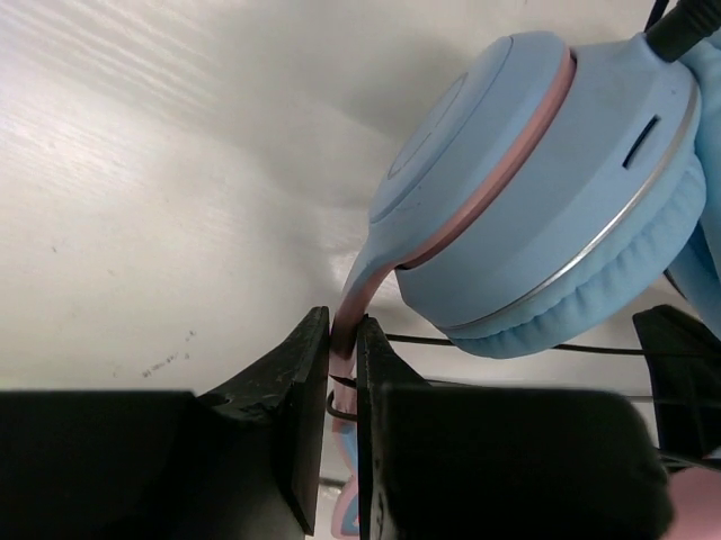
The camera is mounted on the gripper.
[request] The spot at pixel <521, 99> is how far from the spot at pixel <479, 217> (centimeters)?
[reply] 2.1 centimeters
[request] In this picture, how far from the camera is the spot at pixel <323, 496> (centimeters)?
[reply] Its depth is about 30.6 centimeters.
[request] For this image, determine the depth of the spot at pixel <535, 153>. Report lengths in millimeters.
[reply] I'd say 75 millimeters.
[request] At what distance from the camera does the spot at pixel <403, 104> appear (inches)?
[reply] That's 7.3 inches.
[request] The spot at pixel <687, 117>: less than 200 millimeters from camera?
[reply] yes
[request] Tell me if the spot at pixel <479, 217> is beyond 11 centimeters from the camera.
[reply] no
